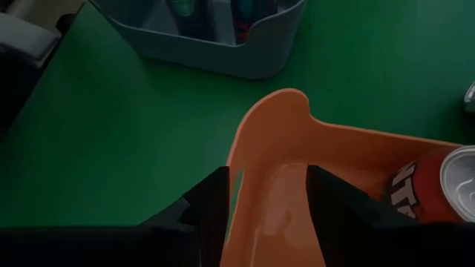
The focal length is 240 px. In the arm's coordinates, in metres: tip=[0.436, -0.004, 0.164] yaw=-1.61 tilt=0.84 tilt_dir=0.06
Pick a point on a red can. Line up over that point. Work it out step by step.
Red can: pixel (433, 185)
Going straight down, the gripper lands at: (266, 225)
Offset right in the image ≈ 0.101 m
Offset up in the image ≈ 0.006 m
Image right, in the arm's axes = (cos(yaw), sin(yaw)) = (cos(-1.61), sin(-1.61)) = (-0.039, -0.999)
Image up, in the arm's axes = (-sin(yaw), cos(yaw)) = (0.999, -0.039)
Move = offset right × image right + offset up × image up = 0.101 × (-0.039, -0.999) + 0.006 × (0.999, -0.039) = (0.002, -0.101) m
Target = tip + move = (0.436, -0.004) + (0.002, -0.101) = (0.438, -0.105) m
Length of the move = √(0.002² + (-0.101)²) = 0.101 m
Lined up to begin with (within 0.02 m)? 0.101 ≥ 0.02, so no
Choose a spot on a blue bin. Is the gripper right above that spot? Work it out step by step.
Blue bin: pixel (222, 51)
Going straight down, the gripper lands at: (266, 225)
Offset right in the image ≈ -0.042 m
Offset up in the image ≈ 0.179 m
Image right, in the arm's axes = (cos(yaw), sin(yaw)) = (cos(-1.61), sin(-1.61)) = (-0.039, -0.999)
Image up, in the arm's axes = (-sin(yaw), cos(yaw)) = (0.999, -0.039)
Move = offset right × image right + offset up × image up = -0.042 × (-0.039, -0.999) + 0.179 × (0.999, -0.039) = (0.180, 0.035) m
Target = tip + move = (0.436, -0.004) + (0.180, 0.035) = (0.616, 0.031) m
Length of the move = √(0.180² + 0.035²) = 0.183 m
Lined up (within 0.02 m)? 0.183 ≥ 0.02, so no
